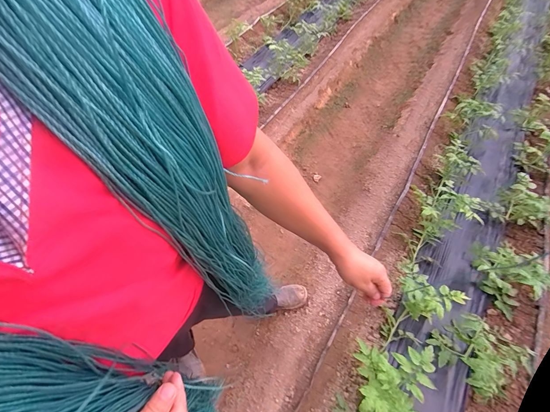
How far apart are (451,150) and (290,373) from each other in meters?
1.461

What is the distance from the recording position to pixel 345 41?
7.261 ft

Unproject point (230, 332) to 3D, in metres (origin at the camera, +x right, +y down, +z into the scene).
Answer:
(-0.195, 0.549, 1.197)

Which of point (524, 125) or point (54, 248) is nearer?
point (54, 248)

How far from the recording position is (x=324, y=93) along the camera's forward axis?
1927 millimetres

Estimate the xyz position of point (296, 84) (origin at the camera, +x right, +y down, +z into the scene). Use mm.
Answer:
(150, -858, 1944)

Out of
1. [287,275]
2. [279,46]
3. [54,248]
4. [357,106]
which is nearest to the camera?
[54,248]

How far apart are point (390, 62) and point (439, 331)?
7.249ft

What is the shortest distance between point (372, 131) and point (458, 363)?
1353 millimetres

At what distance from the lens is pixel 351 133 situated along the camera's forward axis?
1.871 metres

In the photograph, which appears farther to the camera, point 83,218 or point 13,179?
point 83,218

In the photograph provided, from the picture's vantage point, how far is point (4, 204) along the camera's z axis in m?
0.124

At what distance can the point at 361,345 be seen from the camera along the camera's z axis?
41.41 inches

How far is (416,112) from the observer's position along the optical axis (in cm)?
189.0

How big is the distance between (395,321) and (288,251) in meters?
0.559

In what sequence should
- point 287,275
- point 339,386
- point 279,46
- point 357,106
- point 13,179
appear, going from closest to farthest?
point 13,179 → point 339,386 → point 287,275 → point 279,46 → point 357,106

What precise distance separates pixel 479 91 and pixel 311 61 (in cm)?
128.1

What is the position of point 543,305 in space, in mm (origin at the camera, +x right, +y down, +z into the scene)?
(1197, 445, 1250)

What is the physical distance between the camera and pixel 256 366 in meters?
1.087

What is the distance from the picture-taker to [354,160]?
1746 millimetres

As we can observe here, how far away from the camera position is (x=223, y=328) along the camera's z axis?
1.208 meters

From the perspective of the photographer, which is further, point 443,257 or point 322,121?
point 322,121

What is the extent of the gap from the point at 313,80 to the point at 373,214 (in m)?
1.096
